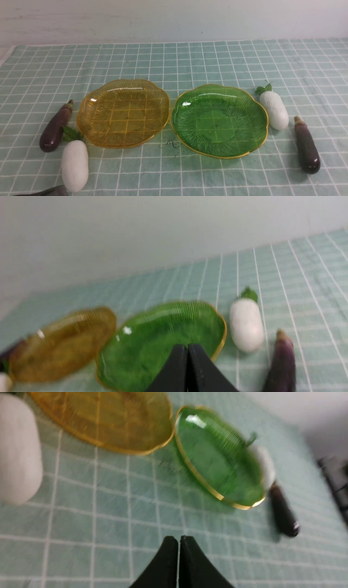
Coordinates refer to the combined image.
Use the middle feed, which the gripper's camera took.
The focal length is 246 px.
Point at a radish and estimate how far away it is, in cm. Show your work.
Pixel: (246, 325)
Endpoints: (229, 322), (261, 317)
Size in pixels = √((261 - 229)² + (322 - 317)²) = 32 px
Physical size ≈ 5.5 cm
Distance = focal length · physical size / size in pixels = 246 · 5.5 / 32 = 42.3 cm
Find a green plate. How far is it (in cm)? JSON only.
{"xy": [141, 348], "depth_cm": 52.3}
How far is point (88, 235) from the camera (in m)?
0.838
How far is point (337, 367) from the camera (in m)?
0.347
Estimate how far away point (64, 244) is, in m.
0.878
